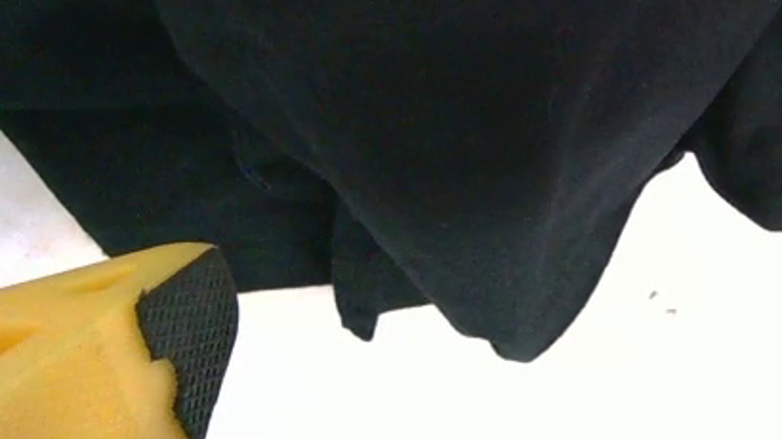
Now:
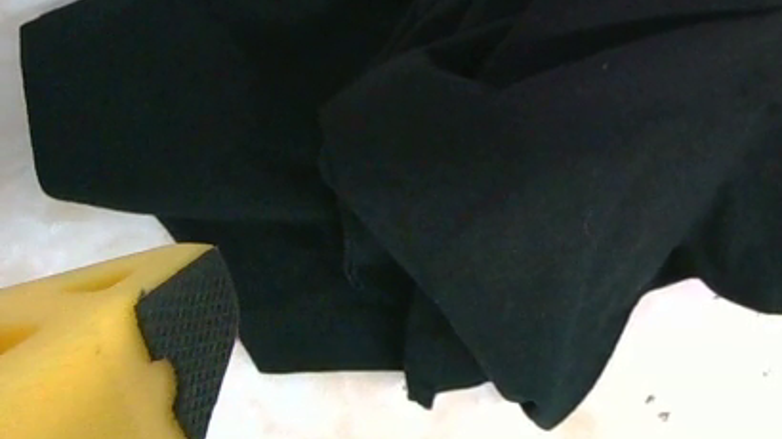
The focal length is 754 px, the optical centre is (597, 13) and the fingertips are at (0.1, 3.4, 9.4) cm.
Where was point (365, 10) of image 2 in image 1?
out of view
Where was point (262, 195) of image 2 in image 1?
[119, 71]
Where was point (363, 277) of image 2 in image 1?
[267, 175]
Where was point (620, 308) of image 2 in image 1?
[622, 210]
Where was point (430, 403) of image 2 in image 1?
[370, 331]
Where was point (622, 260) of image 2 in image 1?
[614, 151]
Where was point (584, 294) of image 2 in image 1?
[559, 203]
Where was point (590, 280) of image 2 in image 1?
[567, 182]
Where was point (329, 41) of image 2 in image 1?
out of view
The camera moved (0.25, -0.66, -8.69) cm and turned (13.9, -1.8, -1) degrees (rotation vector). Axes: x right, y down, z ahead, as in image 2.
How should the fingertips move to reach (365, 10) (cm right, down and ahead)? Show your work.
Same point in image 1: out of view, so can't triangulate
Estimated depth ≈ 32.9 cm
Right of the camera = (x - centre x) * depth / focal length = (365 - 597) * 32.9 / 754 = -10.1 cm
Down from the camera = (y - centre y) * depth / focal length = (10 - 13) * 32.9 / 754 = -0.1 cm
From the fingertips = (right, down, depth) - fingertips = (-10.1, -0.1, 32.9) - (0.1, 3.4, 9.4) = (-10.2, -3.5, 23.5) cm
Is that point where the fingertips would close? no
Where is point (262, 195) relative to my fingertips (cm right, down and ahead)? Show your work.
Same point in image 1: (119, 71)
Lens distortion: small
Without the rotation = (119, 71) rotated by (-13.9, 1.8, 1) degrees = (127, 251)
Disparity in x = 127 - 262 = -135 px
Pixels from centre = 127 - 597 = -470 px
Depth = (focal length * move right - pixels from centre * move ahead) / disparity = (754 * 0.25 - (-470) * (-8.69)) / (-135) = (188.5 - 4084.3) / (-135) = -3895.8 / (-135) = 28.9 cm
Right of the camera = (x - centre x) * depth / focal length = (262 - 597) * 28.9 / 754 = -12.8 cm
Down from the camera = (y - centre y) * depth / focal length = (195 - 13) * 28.9 / 754 = 7.0 cm
From the fingertips = (right, down, depth) - fingertips = (-12.8, 7.0, 28.9) - (0.1, 3.4, 9.4) = (-12.9, 3.6, 19.5) cm
Is that point where the fingertips would close? no
